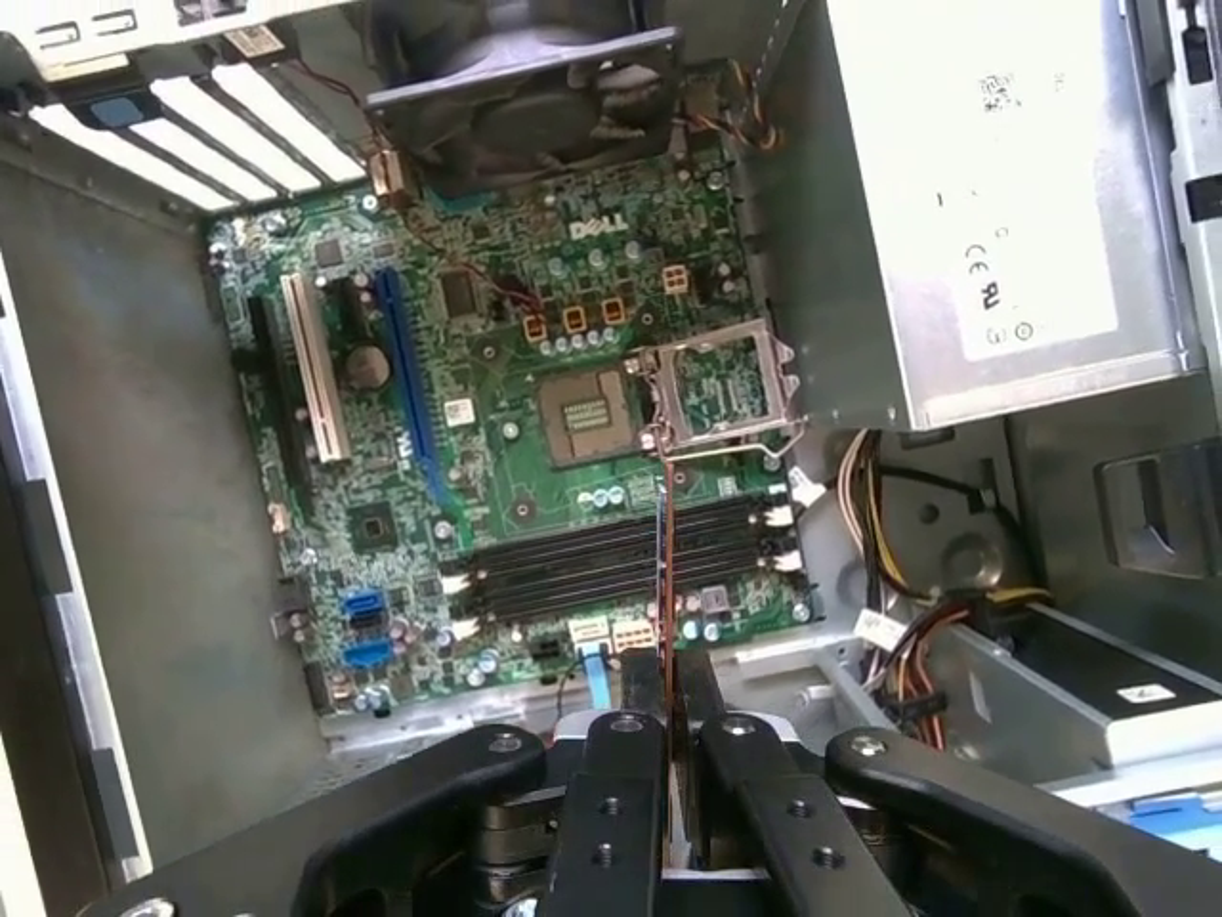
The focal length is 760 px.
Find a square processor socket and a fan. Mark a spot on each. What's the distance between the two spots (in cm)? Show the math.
Square processor socket: at (583, 405), depth ≈ 34.9 cm
Fan: at (510, 90), depth ≈ 22.1 cm
Offset across the image ≈ 8.4 cm
Depth offset = 34.9 - 22.1 = 12.8 cm
Distance = sqrt(offset across the image^2 + depth offset^2) = sqrt(8.4^2 + 12.8^2) = 15.3 cm
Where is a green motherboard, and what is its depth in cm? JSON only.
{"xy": [482, 323], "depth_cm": 34.9}
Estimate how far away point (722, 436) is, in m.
0.331
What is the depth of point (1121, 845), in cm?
8.0
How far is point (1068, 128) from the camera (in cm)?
20.2
